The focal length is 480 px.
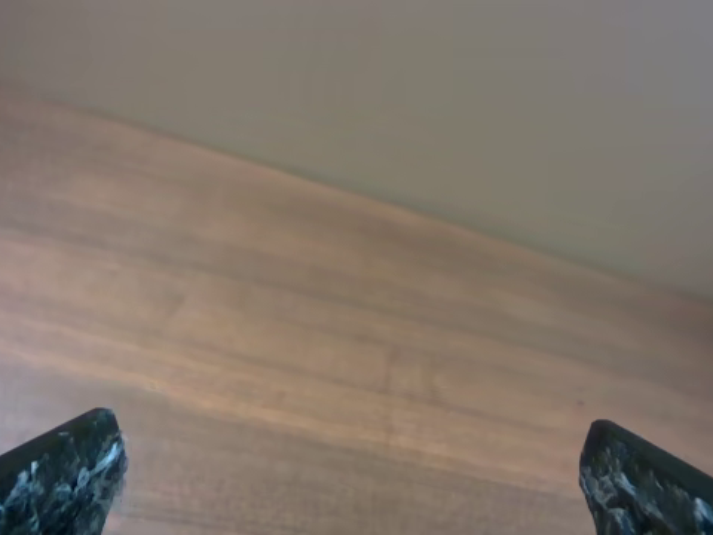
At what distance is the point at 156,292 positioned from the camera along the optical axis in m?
0.36

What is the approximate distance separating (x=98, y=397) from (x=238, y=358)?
0.09 meters

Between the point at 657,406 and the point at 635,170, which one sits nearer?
the point at 657,406

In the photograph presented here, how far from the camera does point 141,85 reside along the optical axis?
56.5 cm

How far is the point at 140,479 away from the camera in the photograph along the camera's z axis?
9.42 inches

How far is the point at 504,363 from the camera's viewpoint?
418 mm

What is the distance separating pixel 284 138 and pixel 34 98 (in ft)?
0.96

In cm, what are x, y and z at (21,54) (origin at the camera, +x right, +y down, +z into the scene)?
(-38.4, -24.4, 54.8)

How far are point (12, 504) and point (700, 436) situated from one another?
20.15 inches

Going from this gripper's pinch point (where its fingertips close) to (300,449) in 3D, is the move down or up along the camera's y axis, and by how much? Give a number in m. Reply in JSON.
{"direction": "down", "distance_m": 0.073}

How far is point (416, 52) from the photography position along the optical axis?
0.54m

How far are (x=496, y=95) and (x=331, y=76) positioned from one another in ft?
0.64

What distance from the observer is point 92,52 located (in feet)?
1.79

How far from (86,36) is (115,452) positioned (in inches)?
23.30

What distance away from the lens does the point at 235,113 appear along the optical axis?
58.1 centimetres

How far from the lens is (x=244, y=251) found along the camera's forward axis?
43.5 cm

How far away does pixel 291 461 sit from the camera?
0.27m

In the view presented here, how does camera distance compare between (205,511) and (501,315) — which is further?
(501,315)

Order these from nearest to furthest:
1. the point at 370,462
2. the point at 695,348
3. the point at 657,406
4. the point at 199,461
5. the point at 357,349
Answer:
the point at 199,461, the point at 370,462, the point at 357,349, the point at 657,406, the point at 695,348

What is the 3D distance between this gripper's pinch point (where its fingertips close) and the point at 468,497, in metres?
0.23

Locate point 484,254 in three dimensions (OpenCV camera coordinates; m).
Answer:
(0.158, -0.015, 0.591)

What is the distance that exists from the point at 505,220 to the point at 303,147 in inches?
11.22

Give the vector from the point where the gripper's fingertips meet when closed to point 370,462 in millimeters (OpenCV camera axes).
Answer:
(9, 84, 195)

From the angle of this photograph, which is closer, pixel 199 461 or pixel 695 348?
pixel 199 461

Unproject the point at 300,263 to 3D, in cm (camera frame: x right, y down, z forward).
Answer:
(-5.2, -0.3, 44.8)

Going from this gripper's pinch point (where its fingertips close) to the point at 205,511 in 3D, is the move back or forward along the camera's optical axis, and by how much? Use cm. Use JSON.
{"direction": "forward", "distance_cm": 14.1}

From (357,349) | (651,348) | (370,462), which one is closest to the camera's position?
(370,462)
